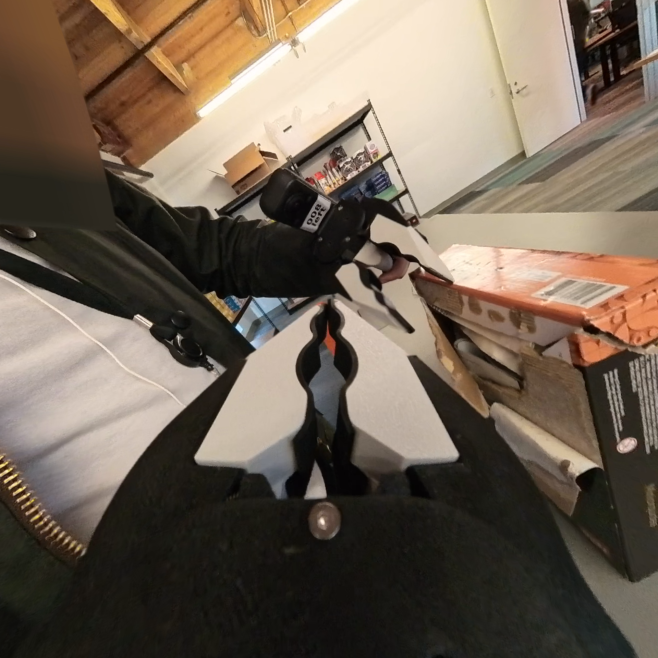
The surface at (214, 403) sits 7.9 cm from the camera.
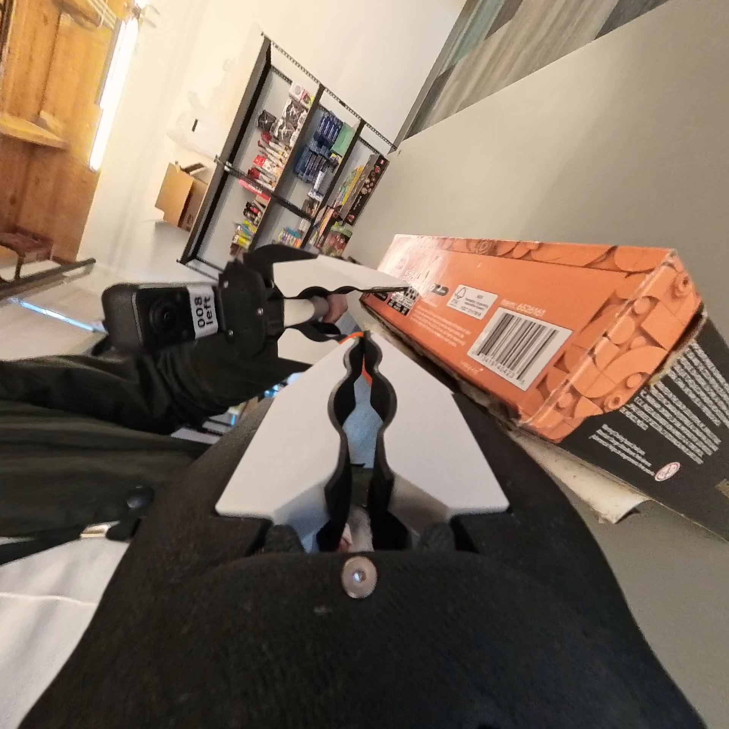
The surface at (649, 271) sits 8.5 cm from the camera.
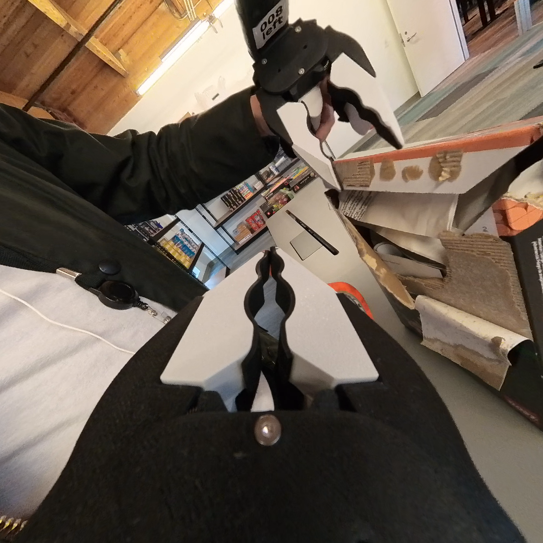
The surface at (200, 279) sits 405.5 cm from the camera.
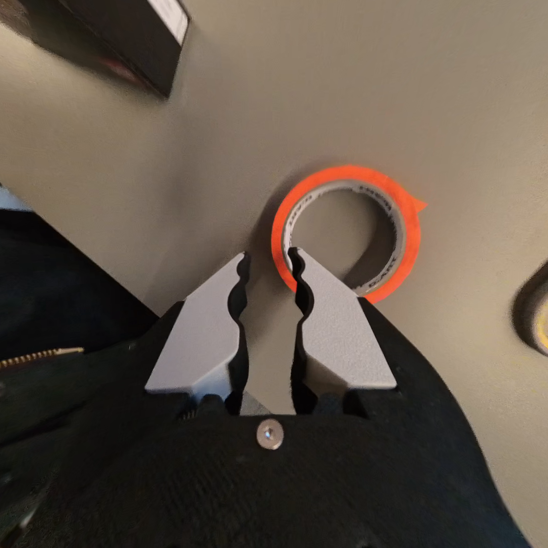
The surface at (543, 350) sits 14.4 cm from the camera.
